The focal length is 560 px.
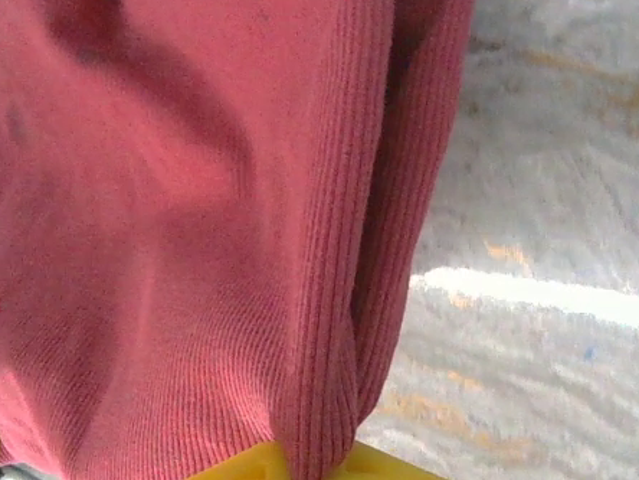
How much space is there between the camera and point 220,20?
0.159 metres

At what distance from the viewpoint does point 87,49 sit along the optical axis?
0.183 meters

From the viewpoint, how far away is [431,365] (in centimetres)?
18.4

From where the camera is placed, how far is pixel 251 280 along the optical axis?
14.2cm

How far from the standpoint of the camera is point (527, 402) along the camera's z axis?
171mm

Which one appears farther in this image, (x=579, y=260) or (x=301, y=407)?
(x=579, y=260)

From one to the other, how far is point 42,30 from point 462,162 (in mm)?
142

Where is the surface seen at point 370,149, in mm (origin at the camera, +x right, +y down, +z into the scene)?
(8, -14, 90)

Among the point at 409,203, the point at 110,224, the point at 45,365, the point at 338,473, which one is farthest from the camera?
the point at 110,224

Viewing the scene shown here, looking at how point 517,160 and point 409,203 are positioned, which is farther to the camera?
point 517,160

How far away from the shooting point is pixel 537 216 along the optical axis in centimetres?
15.0

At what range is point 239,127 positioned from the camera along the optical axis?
0.162 meters

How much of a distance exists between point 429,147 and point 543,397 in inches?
3.96

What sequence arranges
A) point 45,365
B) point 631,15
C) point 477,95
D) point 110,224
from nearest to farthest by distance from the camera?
1. point 631,15
2. point 477,95
3. point 45,365
4. point 110,224

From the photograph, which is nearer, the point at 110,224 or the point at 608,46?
the point at 608,46

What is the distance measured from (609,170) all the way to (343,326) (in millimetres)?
90

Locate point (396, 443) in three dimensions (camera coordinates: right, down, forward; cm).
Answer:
(2.8, 7.4, 20.3)

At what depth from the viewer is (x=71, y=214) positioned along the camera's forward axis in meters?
0.203

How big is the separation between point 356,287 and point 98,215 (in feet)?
0.440

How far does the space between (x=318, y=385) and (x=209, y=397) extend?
5.7 centimetres

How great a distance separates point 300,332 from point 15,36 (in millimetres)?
173

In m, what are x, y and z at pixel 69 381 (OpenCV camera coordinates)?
(-0.076, 0.043, 0.167)

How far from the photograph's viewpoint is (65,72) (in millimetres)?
185
